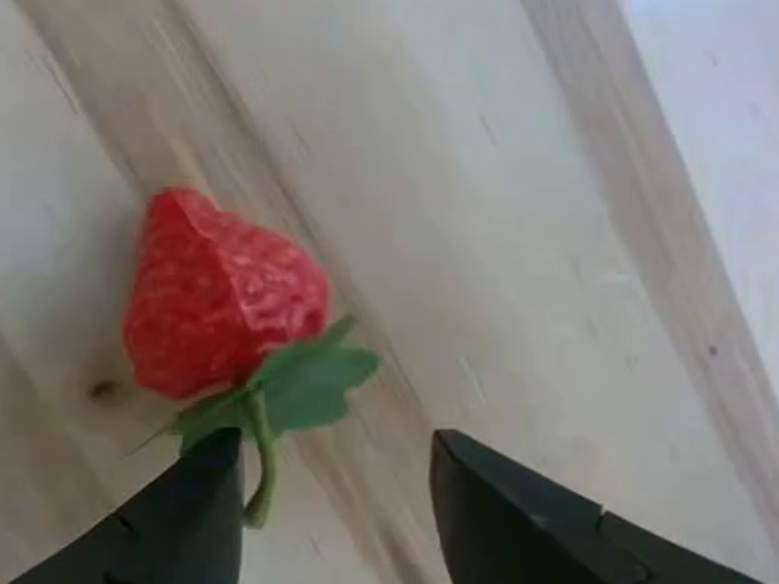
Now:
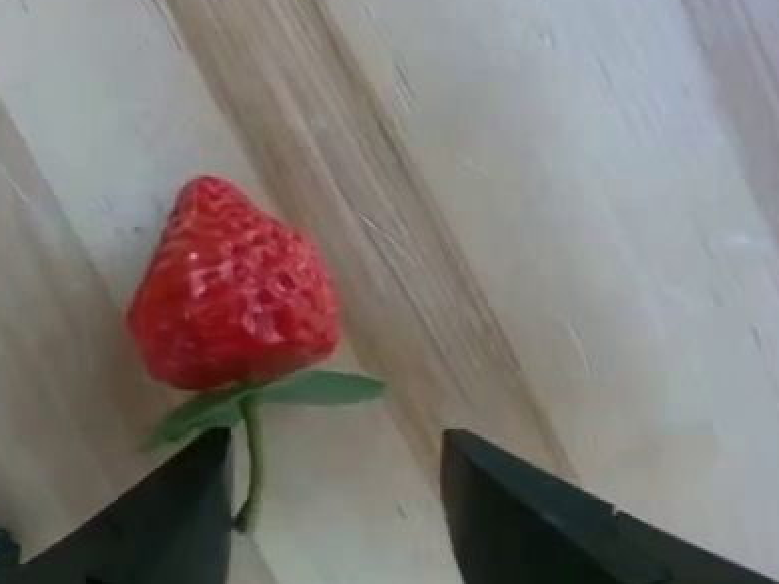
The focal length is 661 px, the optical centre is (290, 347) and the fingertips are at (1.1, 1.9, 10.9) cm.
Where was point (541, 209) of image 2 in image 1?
[430, 248]
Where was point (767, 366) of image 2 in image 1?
[639, 386]
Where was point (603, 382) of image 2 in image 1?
[496, 409]
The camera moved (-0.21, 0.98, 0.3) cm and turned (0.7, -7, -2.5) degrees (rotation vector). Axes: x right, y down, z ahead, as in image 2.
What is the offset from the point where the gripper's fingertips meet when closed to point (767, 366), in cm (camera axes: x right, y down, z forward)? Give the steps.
In image 1: (639, 386)
Lens distortion: small
Without the rotation = (639, 386) rotated by (-0.7, 7, 2.5) degrees = (748, 416)
Parallax in y = 416 - 366 = 50 px
Pixels from centre = 416 - 347 = 69 px
Depth = (focal length * move down - pixels from centre * move ahead) / parallax = (661 * 0.98 - 69 * 0.3) / 50 = (647.78 - 20.7) / 50 = 627.08 / 50 = 12.5 cm
Right of the camera ~ 9.2 cm
Down from the camera ~ 0.4 cm
Offset = (right, down, depth) - fingertips = (9.2, 0.4, 12.5) - (1.1, 1.9, 10.9) = (8.1, -1.5, 1.6) cm
If I closed now, would that point be between the fingertips? no
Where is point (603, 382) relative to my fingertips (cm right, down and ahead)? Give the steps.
In image 1: (496, 409)
Lens distortion: small
Without the rotation = (496, 409) rotated by (-0.7, 7, 2.5) degrees = (586, 431)
Parallax in y = 431 - 382 = 49 px
Pixels from centre = 431 - 347 = 84 px
Depth = (focal length * move down - pixels from centre * move ahead) / parallax = (661 * 0.98 - 84 * 0.3) / 49 = (647.78 - 25.2) / 49 = 622.58 / 49 = 12.7 cm
Right of the camera = (x - centre x) * depth / focal length = (603 - 290) * 12.7 / 661 = 6.0 cm
Down from the camera = (y - centre y) * depth / focal length = (382 - 347) * 12.7 / 661 = 0.7 cm
Offset = (right, down, depth) - fingertips = (6.0, 0.7, 12.7) - (1.1, 1.9, 10.9) = (4.9, -1.2, 1.8) cm
If I closed now, would that point be between the fingertips? no
